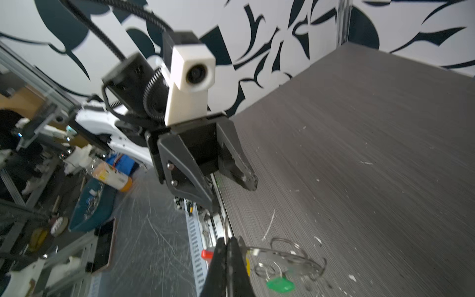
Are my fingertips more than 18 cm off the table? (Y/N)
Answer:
Y
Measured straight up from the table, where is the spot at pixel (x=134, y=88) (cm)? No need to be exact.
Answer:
approx. 38 cm
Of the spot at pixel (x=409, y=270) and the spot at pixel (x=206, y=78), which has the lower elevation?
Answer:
the spot at pixel (x=409, y=270)
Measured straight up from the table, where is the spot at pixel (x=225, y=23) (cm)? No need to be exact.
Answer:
approx. 27 cm
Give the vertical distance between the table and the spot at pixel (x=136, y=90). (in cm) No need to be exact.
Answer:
approx. 38 cm
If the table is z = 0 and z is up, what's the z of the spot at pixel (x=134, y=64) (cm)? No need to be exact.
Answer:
approx. 40 cm
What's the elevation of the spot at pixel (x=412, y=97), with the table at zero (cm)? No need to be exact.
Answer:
approx. 0 cm
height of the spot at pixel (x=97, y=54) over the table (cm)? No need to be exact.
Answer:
approx. 39 cm
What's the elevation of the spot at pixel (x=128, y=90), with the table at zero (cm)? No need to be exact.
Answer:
approx. 38 cm
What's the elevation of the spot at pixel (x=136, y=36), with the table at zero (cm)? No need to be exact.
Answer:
approx. 38 cm
